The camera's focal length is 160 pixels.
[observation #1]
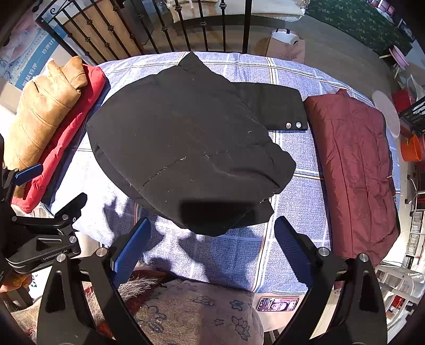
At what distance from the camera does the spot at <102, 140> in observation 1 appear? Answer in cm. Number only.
18.8
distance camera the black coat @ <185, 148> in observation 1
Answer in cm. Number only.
18.4
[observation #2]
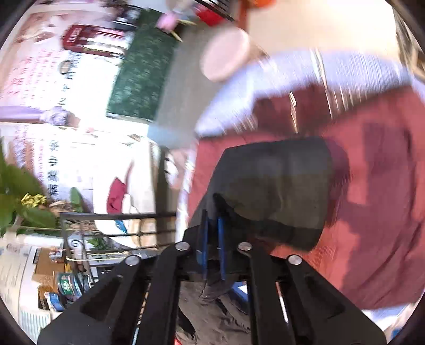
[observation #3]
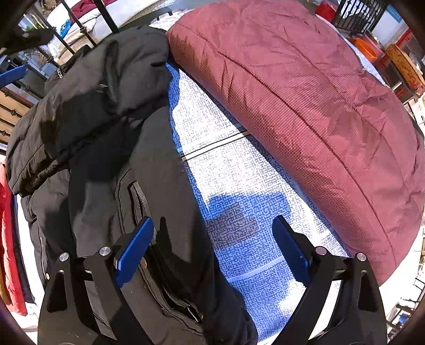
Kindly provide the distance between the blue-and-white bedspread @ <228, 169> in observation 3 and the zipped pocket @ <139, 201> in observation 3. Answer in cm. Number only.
10.6
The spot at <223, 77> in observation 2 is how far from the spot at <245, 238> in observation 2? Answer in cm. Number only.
70.0
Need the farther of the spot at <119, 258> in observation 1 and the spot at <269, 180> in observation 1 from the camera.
spot at <269, 180> in observation 1
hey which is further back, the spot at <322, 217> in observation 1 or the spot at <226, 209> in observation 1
spot at <322, 217> in observation 1
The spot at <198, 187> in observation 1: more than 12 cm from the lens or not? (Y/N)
Y
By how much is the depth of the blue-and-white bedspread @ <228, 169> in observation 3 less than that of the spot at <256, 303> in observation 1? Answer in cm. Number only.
23.6
